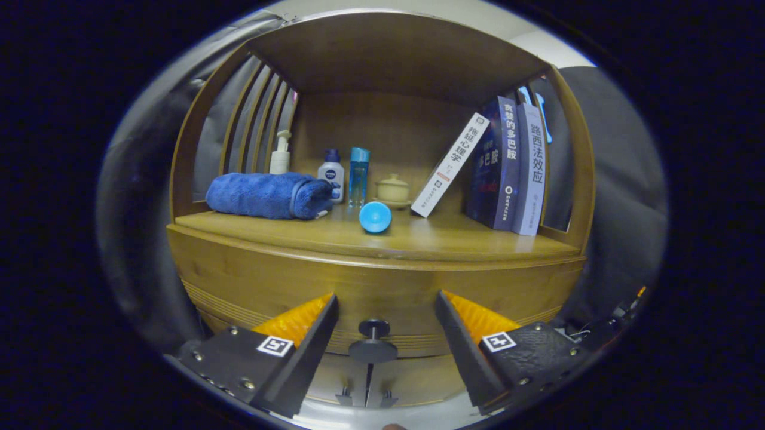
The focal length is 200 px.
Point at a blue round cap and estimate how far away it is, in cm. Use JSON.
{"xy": [375, 217], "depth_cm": 18.6}
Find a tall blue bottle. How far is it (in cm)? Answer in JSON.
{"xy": [358, 176], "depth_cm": 40.3}
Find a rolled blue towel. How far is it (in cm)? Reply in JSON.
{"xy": [269, 195], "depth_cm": 20.1}
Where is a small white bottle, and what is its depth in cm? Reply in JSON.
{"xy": [331, 173], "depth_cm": 41.0}
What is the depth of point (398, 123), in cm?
46.3
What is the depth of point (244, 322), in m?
0.145
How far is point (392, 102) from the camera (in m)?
0.447
